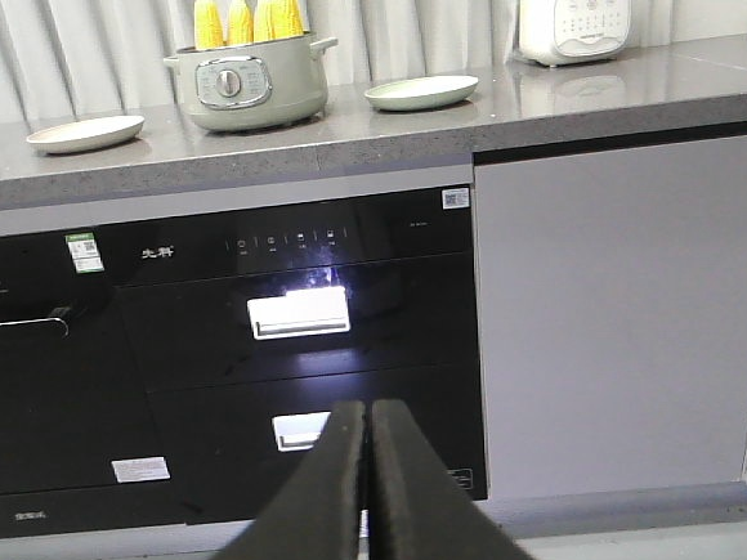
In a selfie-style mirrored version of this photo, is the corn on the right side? Yes
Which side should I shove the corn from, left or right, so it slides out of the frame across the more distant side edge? Left
